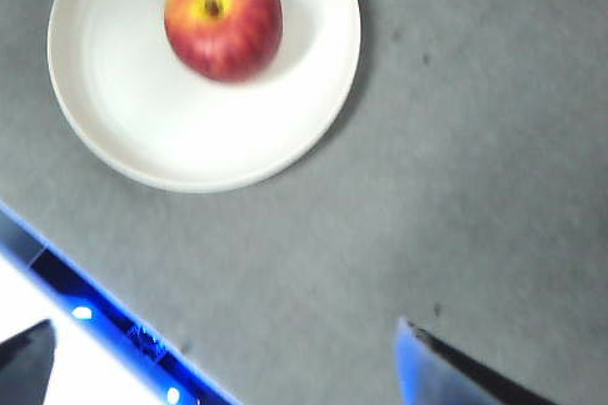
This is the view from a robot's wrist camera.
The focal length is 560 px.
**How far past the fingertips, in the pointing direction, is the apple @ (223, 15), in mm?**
225 millimeters

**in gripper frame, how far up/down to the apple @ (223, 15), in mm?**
68 millimeters up

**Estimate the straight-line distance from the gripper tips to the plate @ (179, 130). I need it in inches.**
10.2 inches

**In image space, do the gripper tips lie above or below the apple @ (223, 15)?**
below

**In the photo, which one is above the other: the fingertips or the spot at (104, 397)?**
the fingertips

